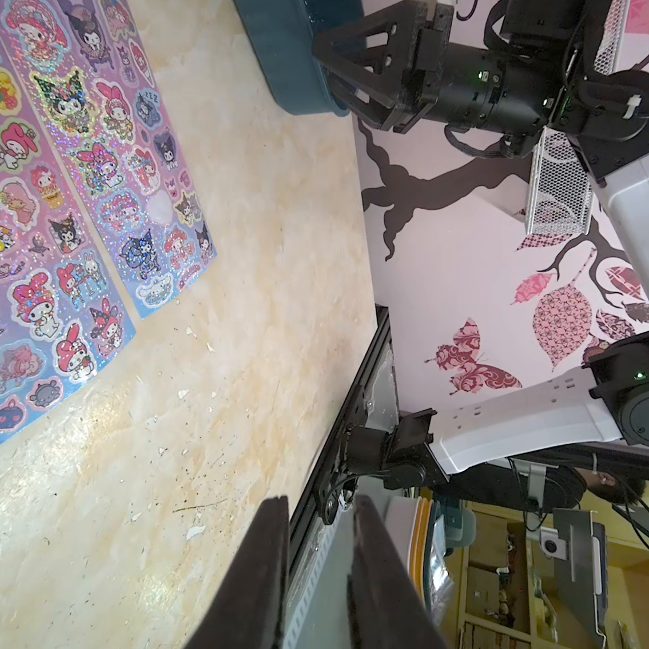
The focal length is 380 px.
1. Looking down from my wrist, is the purple sticker sheet located at (x=66, y=30) off to my left? True or false?
True.
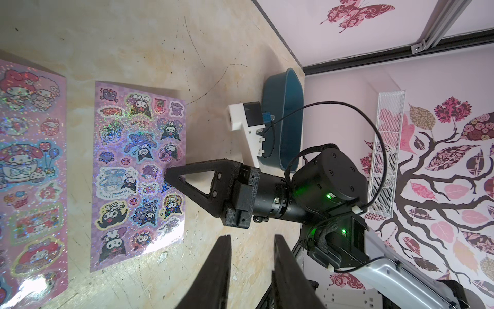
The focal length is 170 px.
2. Looking down from my wrist, is the dark teal storage box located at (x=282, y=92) off to my left? True or false?
False.
